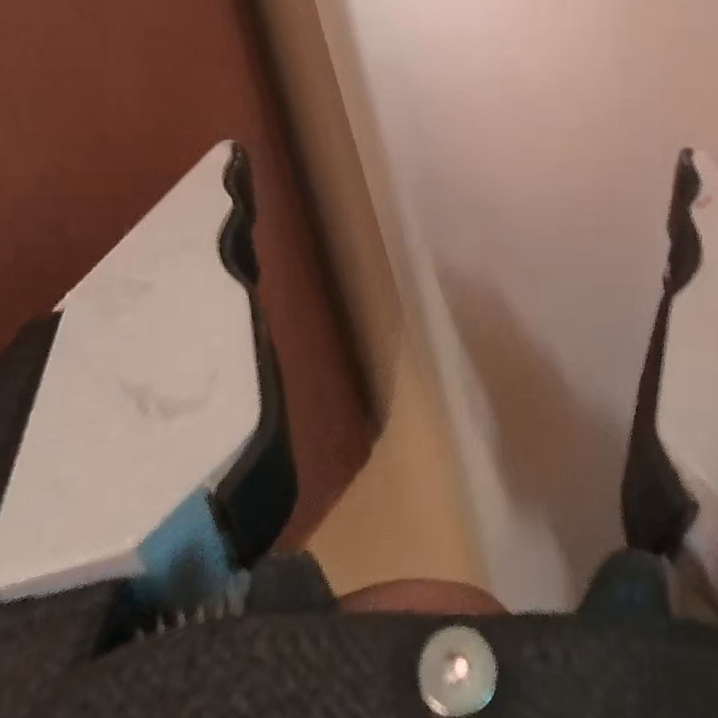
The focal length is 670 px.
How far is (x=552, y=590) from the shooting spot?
242 mm

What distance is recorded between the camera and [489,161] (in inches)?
8.13

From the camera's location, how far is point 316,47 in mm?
243

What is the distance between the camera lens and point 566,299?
0.691 ft

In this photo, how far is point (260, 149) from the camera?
9.16 inches

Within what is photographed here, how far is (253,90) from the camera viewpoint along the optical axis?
233mm

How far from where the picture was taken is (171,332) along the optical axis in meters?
0.091

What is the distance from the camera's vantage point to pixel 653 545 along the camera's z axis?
7.7 centimetres
